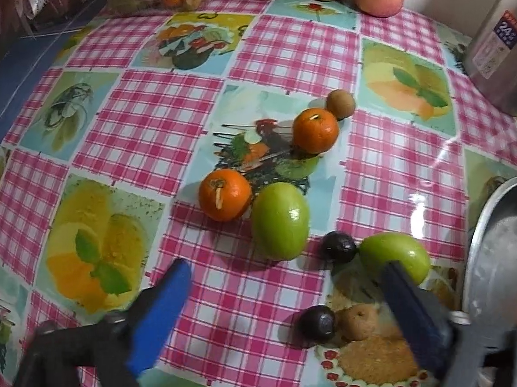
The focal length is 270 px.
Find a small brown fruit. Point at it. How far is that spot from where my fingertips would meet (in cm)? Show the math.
Where the fingertips would meet: at (283, 257), depth ≈ 13.1 cm
Small brown fruit: at (341, 104), depth ≈ 21.6 cm
Forward = object depth - fingertip depth = 21.6 - 13.1 = 8.5 cm
Right of the fingertips ≈ 4.8 cm
Down from the fingertips ≈ -10.4 cm
Distance = sqrt(forward^2 + right^2 + down^2) = sqrt(8.5^2 + 4.8^2 + (-10.4)^2) = 14.3 cm
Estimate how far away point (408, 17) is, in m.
0.318
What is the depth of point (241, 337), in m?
0.163
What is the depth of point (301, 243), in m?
0.165
